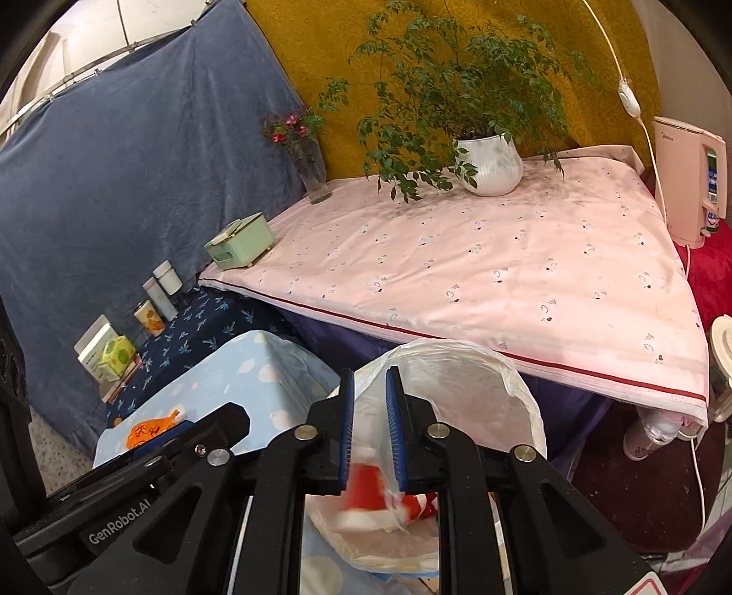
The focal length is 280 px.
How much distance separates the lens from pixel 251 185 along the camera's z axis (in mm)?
1072

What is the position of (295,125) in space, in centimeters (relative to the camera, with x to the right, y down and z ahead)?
(-27.4, -68.9, 88.8)

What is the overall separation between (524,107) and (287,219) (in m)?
0.927

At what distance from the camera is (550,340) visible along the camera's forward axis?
242 mm

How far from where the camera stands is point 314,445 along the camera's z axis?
0.250ft

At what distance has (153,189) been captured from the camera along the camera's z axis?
0.788 metres

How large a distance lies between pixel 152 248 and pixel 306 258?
29.07 inches

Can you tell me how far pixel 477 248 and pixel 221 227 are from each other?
1.037m

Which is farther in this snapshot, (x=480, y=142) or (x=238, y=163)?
(x=238, y=163)

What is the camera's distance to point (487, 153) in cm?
47.8

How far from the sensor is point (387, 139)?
507mm

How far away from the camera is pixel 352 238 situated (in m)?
0.629

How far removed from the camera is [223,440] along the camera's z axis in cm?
10.5

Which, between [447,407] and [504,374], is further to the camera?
[447,407]

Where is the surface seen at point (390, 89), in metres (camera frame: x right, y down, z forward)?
(0.063, -0.597, 0.605)

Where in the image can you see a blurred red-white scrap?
[367, 489]

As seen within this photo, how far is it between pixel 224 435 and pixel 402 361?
0.254 m

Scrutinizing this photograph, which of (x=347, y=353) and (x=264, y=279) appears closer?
(x=264, y=279)
